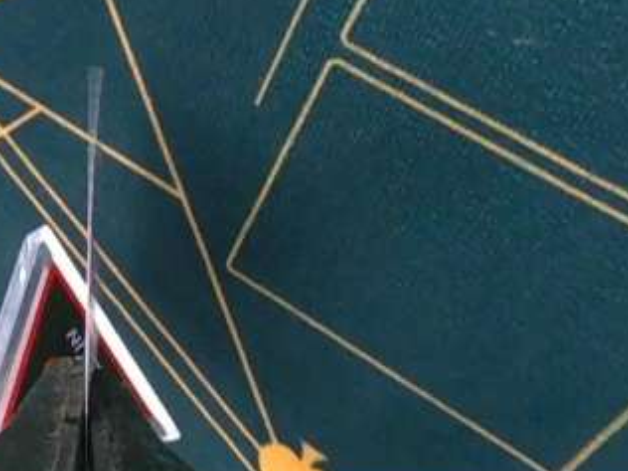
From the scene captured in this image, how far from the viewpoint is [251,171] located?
20.1cm

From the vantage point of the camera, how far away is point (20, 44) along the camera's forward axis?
20.9 centimetres

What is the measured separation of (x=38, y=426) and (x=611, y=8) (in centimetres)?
12.1

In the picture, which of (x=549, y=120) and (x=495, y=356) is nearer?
(x=549, y=120)

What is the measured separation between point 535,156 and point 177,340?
101 millimetres

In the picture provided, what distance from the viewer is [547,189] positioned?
18.0cm

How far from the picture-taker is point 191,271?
21.8 centimetres

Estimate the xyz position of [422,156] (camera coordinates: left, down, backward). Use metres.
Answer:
(-0.021, -0.016, -0.186)

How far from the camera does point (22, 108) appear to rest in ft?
0.71

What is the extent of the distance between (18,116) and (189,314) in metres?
0.07

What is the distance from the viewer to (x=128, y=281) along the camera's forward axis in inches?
8.93

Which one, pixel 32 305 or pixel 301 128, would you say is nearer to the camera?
pixel 301 128

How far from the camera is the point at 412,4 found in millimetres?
175

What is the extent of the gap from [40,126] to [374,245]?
90 millimetres

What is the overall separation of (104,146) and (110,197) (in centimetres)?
1.4

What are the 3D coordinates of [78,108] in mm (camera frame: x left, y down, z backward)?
(59, -32, -211)

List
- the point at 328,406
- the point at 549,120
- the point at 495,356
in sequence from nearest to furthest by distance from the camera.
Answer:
the point at 549,120, the point at 495,356, the point at 328,406

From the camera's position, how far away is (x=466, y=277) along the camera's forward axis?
0.19 metres

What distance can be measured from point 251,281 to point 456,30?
2.95 inches

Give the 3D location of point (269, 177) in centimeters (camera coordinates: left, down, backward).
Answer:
(1.1, -1.3, -20.0)

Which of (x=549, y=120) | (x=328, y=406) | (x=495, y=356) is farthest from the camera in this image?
(x=328, y=406)

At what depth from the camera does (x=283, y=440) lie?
9.04 inches
